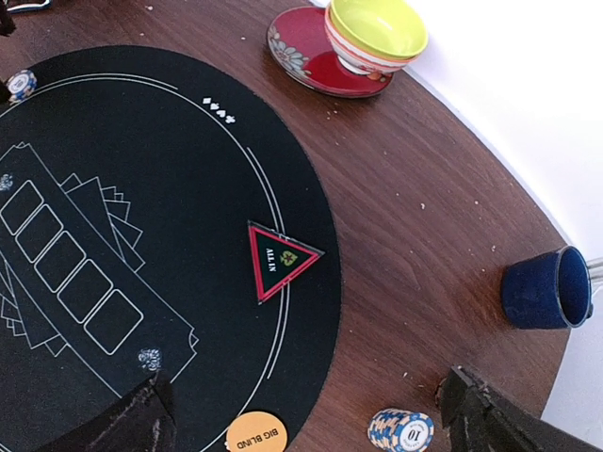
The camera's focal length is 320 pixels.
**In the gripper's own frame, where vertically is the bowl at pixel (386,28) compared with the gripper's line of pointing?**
Up by 0.169 m.

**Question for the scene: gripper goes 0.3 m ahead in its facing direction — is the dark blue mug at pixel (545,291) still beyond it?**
No.

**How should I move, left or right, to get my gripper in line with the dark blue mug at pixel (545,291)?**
Right.

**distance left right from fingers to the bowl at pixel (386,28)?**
Right by 0.092 m.

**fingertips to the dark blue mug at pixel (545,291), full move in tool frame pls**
Right by 0.237 m, down by 0.077 m and forward by 0.143 m.

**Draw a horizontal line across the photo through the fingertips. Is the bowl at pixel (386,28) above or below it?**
Above.

